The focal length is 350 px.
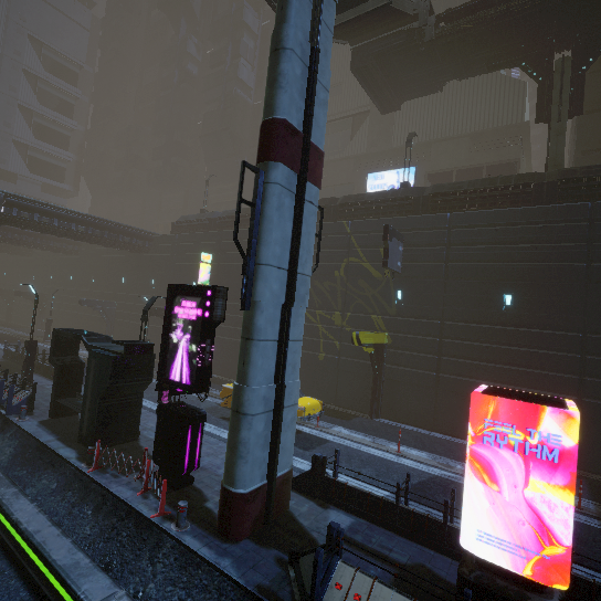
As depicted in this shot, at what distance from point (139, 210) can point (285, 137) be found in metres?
63.7

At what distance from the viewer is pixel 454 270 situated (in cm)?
1917

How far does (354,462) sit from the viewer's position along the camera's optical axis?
45.4 ft

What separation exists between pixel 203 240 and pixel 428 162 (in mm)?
23504

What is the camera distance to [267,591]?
22.9ft

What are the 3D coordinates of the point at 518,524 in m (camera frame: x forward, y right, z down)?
(10.59, 6.42, 6.59)

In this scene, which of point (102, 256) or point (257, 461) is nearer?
point (257, 461)

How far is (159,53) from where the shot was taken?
6446 centimetres

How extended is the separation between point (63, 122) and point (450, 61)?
67.6m

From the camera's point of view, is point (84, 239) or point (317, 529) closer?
point (317, 529)

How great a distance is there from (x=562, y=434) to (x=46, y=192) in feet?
261

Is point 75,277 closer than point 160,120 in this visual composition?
Yes

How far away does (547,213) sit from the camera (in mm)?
17112

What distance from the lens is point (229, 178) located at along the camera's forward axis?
5132cm

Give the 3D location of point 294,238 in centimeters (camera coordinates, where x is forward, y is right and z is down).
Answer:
(921, -16, -163)

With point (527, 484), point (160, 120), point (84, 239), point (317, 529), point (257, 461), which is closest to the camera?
point (257, 461)

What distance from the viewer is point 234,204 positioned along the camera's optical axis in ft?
164

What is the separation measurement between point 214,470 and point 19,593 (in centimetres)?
542

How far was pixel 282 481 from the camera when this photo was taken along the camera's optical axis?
945 cm

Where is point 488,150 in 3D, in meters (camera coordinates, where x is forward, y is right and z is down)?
(32.75, 17.29, -13.77)

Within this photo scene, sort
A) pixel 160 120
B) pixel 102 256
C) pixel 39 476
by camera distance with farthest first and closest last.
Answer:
pixel 160 120 > pixel 102 256 > pixel 39 476

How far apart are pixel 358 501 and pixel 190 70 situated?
65.5 m

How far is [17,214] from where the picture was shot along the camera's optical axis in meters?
25.8
